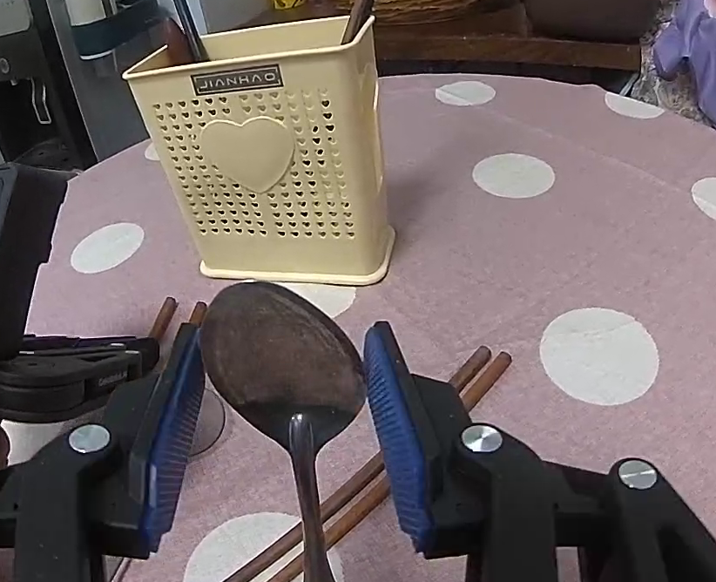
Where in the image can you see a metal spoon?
(285, 362)

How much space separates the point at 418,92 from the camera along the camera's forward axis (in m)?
0.57

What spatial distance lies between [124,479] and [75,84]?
3.239ft

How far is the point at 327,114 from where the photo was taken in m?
0.27

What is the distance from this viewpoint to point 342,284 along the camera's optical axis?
34.3cm

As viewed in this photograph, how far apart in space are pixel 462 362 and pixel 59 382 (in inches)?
7.73

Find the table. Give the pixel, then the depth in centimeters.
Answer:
[677, 301], 28.4 centimeters

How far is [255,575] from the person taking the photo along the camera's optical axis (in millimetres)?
202

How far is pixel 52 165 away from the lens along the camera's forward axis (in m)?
0.96

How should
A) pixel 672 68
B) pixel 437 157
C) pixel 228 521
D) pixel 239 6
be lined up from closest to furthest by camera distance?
1. pixel 228 521
2. pixel 437 157
3. pixel 672 68
4. pixel 239 6

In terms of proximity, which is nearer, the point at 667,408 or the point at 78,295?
the point at 667,408

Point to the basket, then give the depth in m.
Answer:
(276, 170), 0.295 m

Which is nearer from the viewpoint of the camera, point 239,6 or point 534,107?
point 534,107

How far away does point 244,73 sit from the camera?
254mm

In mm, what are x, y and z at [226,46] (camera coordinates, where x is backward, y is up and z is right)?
(-312, 157, -83)

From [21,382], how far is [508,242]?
0.979 feet

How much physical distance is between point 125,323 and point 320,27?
232 millimetres

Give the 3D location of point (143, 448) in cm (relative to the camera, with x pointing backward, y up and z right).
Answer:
(-7.7, -2.6, -3.2)

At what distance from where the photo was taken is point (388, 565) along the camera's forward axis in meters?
0.20

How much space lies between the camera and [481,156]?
17.44 inches
